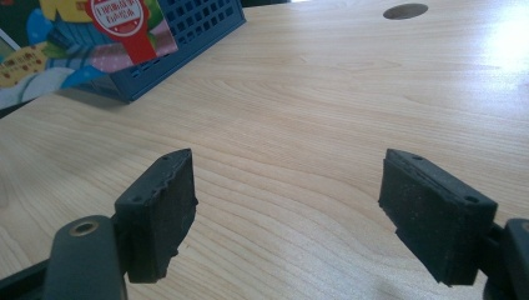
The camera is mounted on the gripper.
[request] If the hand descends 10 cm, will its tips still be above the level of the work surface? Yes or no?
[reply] no
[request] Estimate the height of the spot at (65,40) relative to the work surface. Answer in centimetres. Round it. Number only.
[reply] 11
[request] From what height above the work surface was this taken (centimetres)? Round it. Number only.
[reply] 14
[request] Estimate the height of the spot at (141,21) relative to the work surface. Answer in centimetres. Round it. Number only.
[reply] 10
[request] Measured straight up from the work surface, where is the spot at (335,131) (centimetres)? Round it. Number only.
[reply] 0
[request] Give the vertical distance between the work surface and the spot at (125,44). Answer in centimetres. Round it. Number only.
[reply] 8
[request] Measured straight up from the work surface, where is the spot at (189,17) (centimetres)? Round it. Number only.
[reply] 5
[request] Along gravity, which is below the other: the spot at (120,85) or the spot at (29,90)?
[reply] spot at (120,85)
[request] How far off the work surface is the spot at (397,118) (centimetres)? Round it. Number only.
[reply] 0
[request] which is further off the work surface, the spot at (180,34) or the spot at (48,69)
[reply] spot at (48,69)
